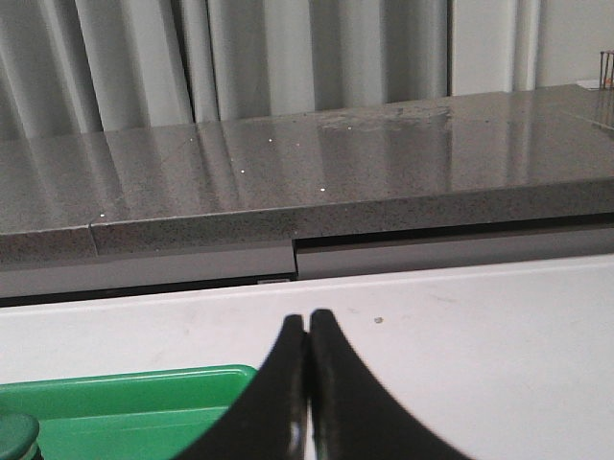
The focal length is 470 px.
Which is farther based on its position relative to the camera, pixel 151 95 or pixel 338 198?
pixel 151 95

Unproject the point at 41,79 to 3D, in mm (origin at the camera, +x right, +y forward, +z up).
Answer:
(-621, 1128, 331)

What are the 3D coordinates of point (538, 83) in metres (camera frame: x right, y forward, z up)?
(0.521, 1.057, 0.300)

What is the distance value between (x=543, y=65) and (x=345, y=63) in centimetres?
43.3

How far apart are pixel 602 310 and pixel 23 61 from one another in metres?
1.22

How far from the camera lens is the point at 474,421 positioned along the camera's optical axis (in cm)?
35.1

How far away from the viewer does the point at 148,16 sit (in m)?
1.04

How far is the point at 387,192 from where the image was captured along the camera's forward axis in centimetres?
54.1

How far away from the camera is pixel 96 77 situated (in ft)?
3.61

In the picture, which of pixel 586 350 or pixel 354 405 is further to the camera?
pixel 586 350

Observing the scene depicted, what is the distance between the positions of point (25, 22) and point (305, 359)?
1262mm

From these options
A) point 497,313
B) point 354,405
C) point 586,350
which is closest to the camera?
point 354,405

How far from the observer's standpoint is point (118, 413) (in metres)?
0.39

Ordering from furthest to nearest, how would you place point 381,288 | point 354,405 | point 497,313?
point 381,288 > point 497,313 > point 354,405

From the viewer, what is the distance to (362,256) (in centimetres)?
56.3

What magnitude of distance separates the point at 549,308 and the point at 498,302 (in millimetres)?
46

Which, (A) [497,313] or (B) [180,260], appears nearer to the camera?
(A) [497,313]

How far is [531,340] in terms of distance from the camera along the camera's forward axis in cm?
42.7

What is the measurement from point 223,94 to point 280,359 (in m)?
1.08

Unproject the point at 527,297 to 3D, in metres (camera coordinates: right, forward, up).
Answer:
(0.229, 0.488, -0.081)

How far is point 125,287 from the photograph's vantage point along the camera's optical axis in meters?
0.58

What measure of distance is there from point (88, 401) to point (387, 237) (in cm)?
35.3

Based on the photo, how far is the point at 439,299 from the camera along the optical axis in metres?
0.50
